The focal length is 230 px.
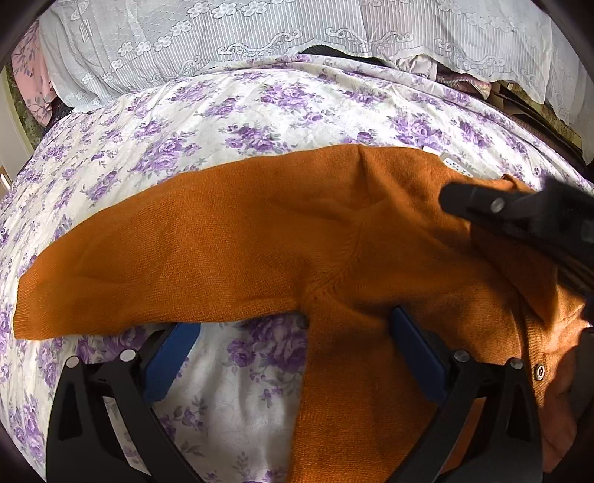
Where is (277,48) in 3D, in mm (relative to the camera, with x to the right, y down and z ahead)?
(-35, -405, 343)

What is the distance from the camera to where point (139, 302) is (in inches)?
3.76

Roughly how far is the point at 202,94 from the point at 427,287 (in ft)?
1.098

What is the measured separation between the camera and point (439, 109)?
216 millimetres

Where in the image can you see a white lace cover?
(259, 33)

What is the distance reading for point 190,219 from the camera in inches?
4.99

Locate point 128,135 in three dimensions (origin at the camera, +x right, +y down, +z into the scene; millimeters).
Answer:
(-220, -145, 219)

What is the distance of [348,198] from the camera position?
0.492 feet

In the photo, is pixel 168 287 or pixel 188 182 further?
pixel 188 182

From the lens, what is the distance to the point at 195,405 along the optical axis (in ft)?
0.268

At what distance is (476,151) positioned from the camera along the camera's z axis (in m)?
0.194

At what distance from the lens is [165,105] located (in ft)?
0.814

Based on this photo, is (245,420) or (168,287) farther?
(168,287)

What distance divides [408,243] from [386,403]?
0.285 ft

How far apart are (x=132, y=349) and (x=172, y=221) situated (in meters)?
0.081

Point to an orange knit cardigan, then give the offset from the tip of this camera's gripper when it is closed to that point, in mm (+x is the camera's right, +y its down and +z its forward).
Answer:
(281, 237), offset (-7, -38, 0)

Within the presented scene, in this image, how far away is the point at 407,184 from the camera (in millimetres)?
151

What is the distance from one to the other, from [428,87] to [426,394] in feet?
1.201

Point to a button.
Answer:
(539, 370)

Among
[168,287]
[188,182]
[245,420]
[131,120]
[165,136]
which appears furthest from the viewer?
[131,120]
